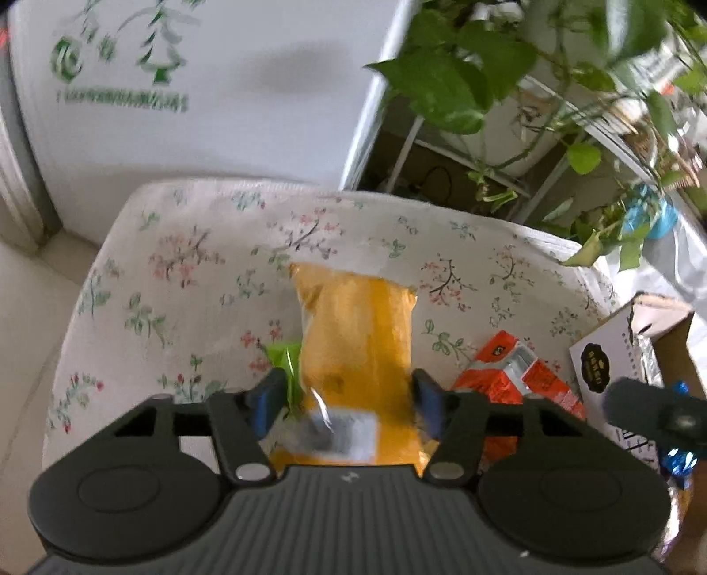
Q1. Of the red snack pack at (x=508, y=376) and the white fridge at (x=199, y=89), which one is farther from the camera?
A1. Farther: the white fridge

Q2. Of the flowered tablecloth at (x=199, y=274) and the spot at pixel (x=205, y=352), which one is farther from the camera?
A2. Farther: the flowered tablecloth at (x=199, y=274)

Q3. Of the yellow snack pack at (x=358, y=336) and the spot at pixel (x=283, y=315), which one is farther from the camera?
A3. Farther: the spot at pixel (x=283, y=315)

